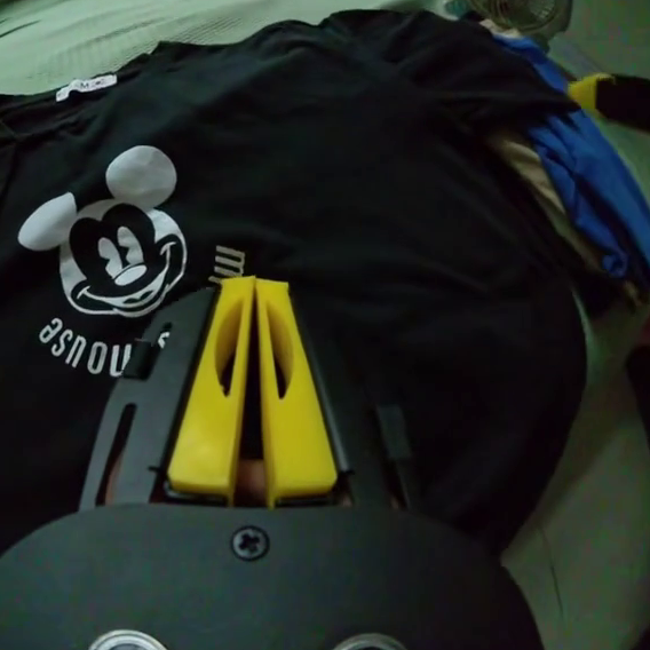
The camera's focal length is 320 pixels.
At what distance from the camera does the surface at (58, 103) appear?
The surface at (58, 103) sits about 15.4cm away.
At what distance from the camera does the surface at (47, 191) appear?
The surface at (47, 191) sits about 14.4cm away.
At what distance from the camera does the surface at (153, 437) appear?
The surface at (153, 437) sits about 6.4cm away.
